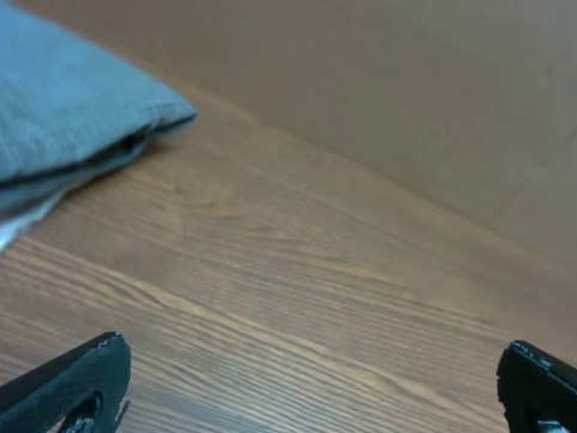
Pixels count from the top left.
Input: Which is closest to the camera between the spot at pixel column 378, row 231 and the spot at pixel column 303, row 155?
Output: Should be the spot at pixel column 378, row 231.
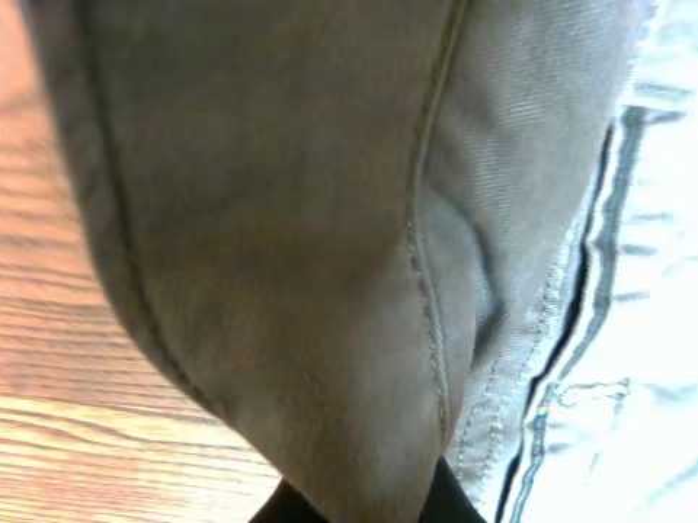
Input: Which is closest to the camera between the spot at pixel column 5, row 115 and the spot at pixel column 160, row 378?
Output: Should be the spot at pixel column 5, row 115.
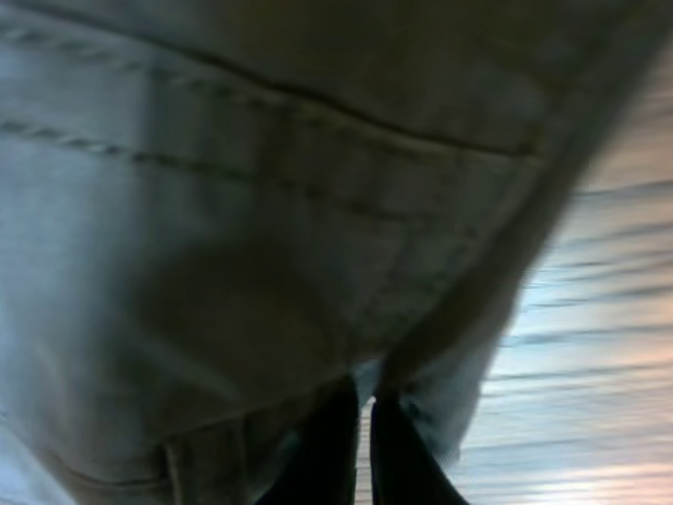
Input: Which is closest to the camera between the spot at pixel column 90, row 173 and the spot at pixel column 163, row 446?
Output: Should be the spot at pixel column 90, row 173.
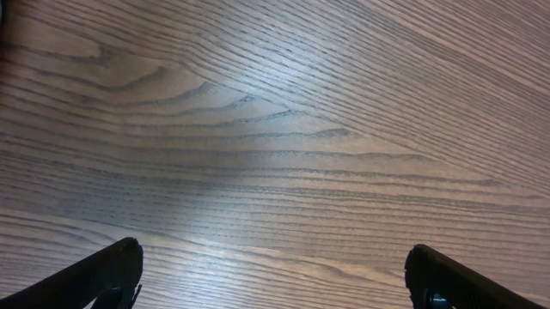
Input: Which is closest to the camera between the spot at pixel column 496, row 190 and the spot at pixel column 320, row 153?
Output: Should be the spot at pixel column 320, row 153.
